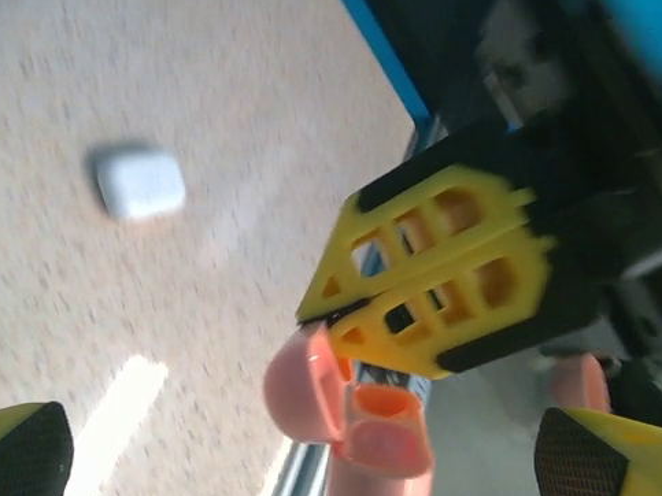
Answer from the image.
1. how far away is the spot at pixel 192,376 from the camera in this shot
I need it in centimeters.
The camera is 35.9 centimeters from the spot at pixel 192,376.
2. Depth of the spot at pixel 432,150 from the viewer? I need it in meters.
That's 0.126 meters.
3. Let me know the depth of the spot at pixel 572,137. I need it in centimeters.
12.1 centimeters from the camera.
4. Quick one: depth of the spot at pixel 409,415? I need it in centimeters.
13.4 centimeters or so.
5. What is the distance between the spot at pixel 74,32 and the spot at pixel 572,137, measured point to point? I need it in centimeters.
It comes to 32.9 centimeters.
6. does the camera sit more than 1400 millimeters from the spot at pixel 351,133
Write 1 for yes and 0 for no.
0
